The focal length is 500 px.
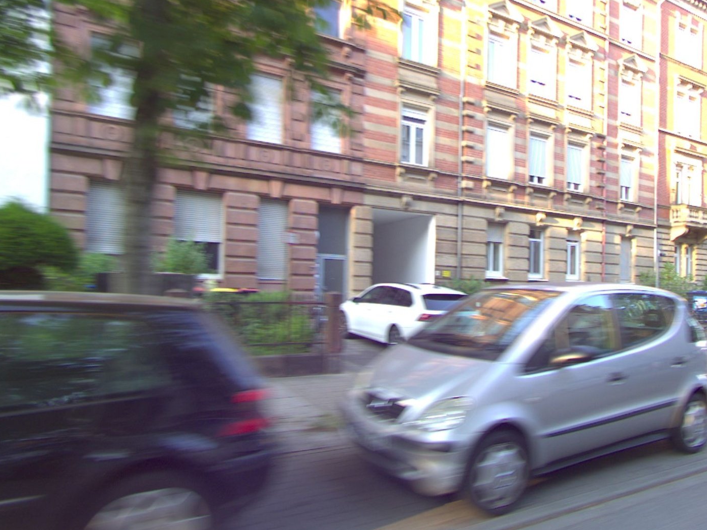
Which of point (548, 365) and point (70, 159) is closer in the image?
point (548, 365)

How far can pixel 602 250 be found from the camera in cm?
2145

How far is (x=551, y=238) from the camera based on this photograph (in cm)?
1984

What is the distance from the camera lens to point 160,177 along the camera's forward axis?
4882mm

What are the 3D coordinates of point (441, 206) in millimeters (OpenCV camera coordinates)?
(3170, -2026, 17724)

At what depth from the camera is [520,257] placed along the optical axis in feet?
62.8

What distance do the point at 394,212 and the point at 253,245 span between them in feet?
20.4

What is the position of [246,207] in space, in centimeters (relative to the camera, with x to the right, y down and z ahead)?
(-302, -159, 1491)

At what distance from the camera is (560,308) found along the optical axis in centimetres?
388

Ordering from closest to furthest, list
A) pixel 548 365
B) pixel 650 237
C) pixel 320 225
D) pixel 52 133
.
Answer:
pixel 548 365, pixel 52 133, pixel 320 225, pixel 650 237

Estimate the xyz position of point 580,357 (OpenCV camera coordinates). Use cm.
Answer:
(173, 68, 364)

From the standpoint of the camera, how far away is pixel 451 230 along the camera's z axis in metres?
17.9

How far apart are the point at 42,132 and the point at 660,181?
81.3ft

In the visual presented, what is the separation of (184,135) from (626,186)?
76.4 ft

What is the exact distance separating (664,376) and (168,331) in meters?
4.17

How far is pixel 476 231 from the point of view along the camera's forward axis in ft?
59.6

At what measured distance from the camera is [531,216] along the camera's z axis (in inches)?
764

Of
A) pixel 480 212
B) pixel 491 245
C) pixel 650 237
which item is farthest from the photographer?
pixel 650 237

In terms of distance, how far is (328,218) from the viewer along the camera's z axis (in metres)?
16.5

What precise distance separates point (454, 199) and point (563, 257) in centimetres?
619

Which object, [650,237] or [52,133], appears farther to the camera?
[650,237]

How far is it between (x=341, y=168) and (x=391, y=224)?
514 centimetres

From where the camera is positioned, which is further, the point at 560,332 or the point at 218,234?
the point at 218,234
